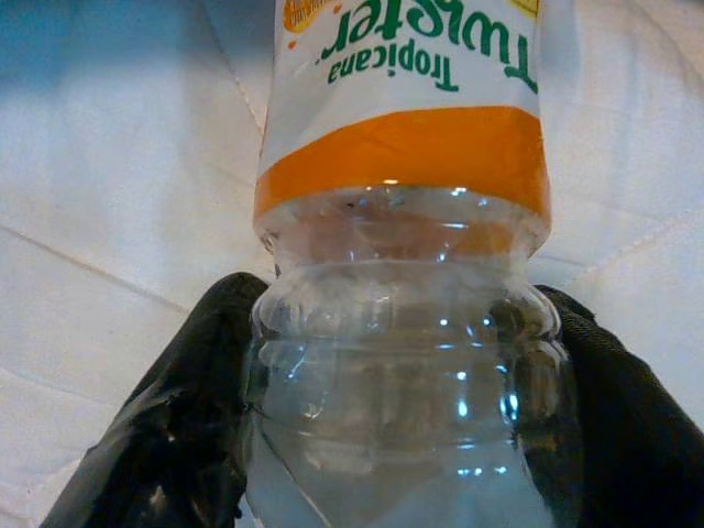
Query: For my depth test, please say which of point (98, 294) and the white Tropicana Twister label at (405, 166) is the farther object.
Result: Point (98, 294).
